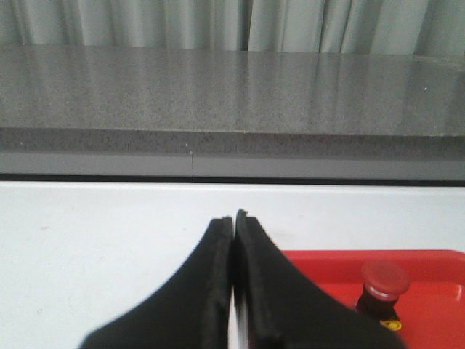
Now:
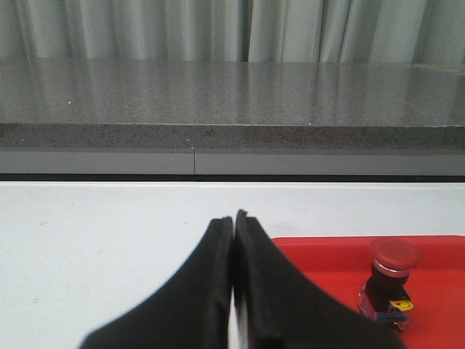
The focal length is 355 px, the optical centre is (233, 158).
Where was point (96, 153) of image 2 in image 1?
[96, 156]
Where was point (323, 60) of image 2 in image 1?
[324, 51]
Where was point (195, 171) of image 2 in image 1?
[193, 174]
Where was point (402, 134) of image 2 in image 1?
[400, 142]
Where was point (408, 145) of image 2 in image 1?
[405, 152]
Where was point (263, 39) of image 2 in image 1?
[263, 29]
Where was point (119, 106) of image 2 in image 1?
[118, 107]
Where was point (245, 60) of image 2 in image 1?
[245, 49]
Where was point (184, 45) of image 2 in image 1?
[183, 34]
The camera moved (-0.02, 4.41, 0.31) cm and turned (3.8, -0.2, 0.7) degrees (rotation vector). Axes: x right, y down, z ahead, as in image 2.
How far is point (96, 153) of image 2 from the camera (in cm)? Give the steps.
Same point in image 1: (96, 156)
Lens distortion: small
Corrected for the turn = (96, 156) rotated by (-3.8, 0.2, -0.7) degrees = (97, 181)
Parallax in y = 181 - 153 = 28 px
Pixels from centre = 181 - 158 = 23 px
Depth = (focal length × move down - pixels from centre × move ahead) / parallax = (355 × 4.41 - 23 × 0.31) / 28 = (1565.55 - 7.13) / 28 = 1558.42 / 28 = 55.7 cm
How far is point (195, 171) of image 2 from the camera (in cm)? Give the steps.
Same point in image 1: (193, 174)
Lens distortion: small
Corrected for the turn = (193, 174) rotated by (-3.8, 0.2, -0.7) degrees = (194, 198)
Parallax in y = 198 - 171 = 27 px
Pixels from centre = 198 - 158 = 40 px
Depth = (focal length × move down - pixels from centre × move ahead) / parallax = (355 × 4.41 - 40 × 0.31) / 27 = (1565.55 - 12.4) / 27 = 1553.15 / 27 = 57.5 cm
